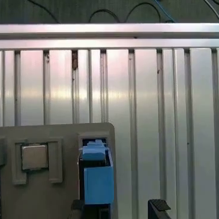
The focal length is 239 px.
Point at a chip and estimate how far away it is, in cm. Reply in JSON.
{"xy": [35, 158], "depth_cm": 30.9}
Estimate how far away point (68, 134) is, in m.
0.320
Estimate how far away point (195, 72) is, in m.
0.339
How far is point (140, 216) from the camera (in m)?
0.327
